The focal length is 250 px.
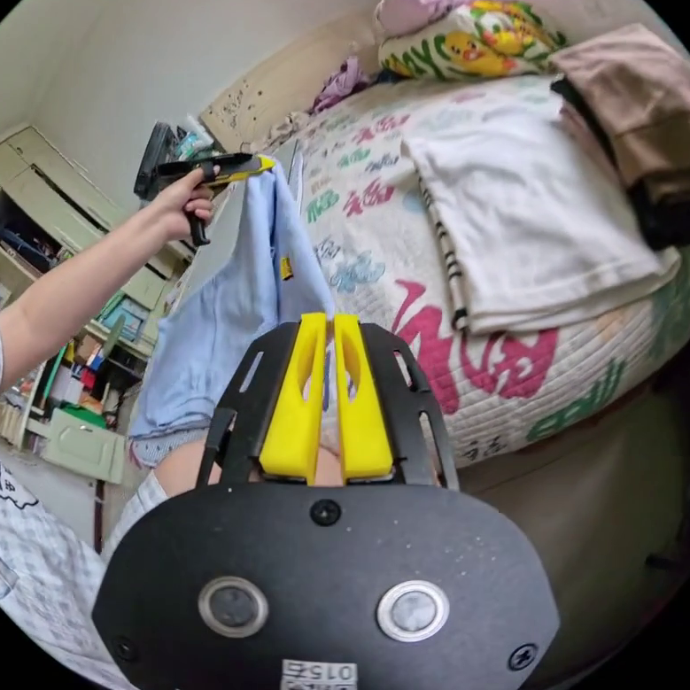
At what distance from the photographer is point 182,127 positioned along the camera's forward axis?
59.58 inches

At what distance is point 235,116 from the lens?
156.5cm

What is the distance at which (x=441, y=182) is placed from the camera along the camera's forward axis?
36.5 cm

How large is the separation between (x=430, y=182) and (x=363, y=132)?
25.51 inches

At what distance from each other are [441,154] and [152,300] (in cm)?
320.7

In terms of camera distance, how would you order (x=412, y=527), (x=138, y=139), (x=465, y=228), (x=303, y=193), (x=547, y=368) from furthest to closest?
(x=138, y=139) → (x=303, y=193) → (x=465, y=228) → (x=547, y=368) → (x=412, y=527)

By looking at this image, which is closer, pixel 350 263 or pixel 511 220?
pixel 511 220

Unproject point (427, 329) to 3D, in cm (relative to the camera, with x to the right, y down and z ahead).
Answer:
(10.3, -1.8, 30.5)

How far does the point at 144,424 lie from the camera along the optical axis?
481 millimetres

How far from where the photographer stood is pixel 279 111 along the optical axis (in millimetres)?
1583

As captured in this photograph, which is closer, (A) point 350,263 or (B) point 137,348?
(A) point 350,263

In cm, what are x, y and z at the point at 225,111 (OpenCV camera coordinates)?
(-109.4, -214.2, 151.0)

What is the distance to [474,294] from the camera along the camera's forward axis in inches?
10.52

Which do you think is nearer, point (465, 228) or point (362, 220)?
point (465, 228)

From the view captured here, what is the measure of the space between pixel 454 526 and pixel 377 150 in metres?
0.845

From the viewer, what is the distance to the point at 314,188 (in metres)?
0.699

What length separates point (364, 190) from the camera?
53.2 centimetres

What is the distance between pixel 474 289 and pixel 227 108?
2716mm

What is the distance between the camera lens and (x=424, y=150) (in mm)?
379

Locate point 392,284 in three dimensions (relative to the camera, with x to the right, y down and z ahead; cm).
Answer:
(7.2, -8.9, 36.4)

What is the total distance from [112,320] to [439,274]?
3081 mm

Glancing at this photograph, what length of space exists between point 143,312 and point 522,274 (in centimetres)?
331.6

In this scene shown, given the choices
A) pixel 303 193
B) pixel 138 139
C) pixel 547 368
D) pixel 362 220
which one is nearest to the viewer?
pixel 547 368
